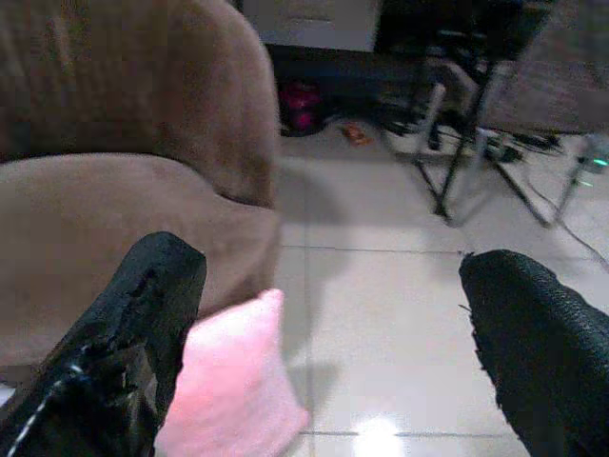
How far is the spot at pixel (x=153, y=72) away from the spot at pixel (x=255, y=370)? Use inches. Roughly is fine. About 25 in
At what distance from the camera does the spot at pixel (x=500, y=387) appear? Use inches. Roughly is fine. About 3 in
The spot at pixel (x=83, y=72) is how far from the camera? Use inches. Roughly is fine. About 31 in
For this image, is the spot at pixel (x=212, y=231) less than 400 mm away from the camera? No
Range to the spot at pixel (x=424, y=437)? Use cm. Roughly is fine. About 82 cm
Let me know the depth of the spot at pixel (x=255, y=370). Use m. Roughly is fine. About 0.60 m
